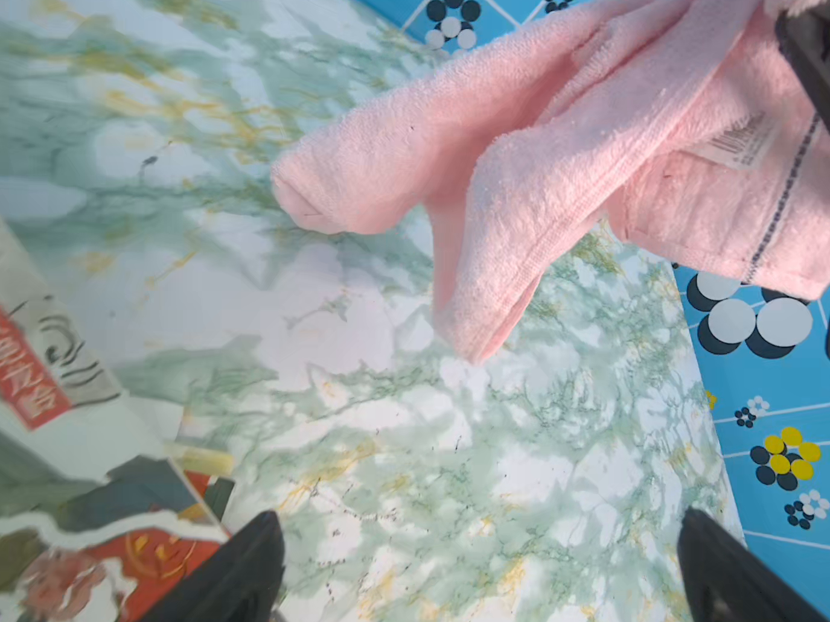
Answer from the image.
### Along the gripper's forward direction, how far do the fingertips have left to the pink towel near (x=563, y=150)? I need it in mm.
108

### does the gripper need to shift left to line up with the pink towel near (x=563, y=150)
no

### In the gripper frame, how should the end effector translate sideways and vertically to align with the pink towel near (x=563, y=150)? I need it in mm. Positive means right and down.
36, -66

